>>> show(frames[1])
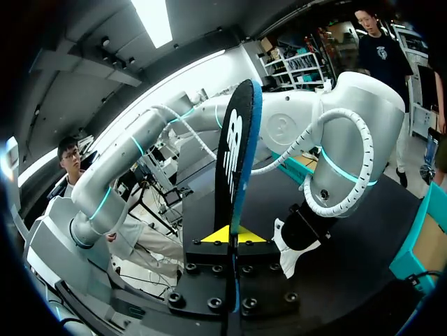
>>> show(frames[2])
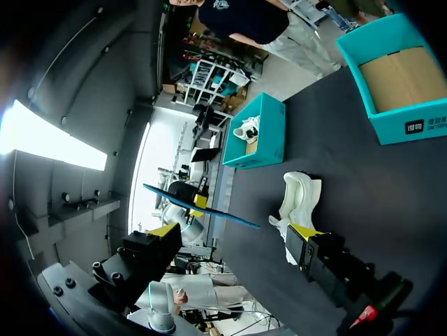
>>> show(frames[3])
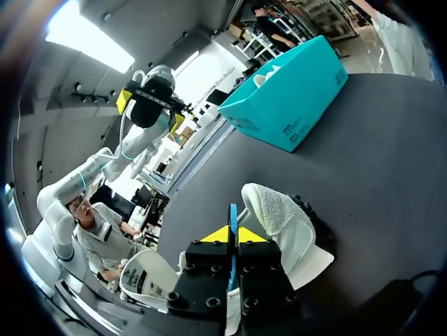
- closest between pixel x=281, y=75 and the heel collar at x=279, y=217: The heel collar at x=279, y=217.
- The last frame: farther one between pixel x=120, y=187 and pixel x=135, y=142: Pixel x=120, y=187.
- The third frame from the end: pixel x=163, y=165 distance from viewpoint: 2.6 meters.
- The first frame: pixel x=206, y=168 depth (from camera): 1.3 meters.
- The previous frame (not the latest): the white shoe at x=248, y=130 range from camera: 0.8 meters.
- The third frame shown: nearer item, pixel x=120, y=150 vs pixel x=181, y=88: Pixel x=120, y=150.
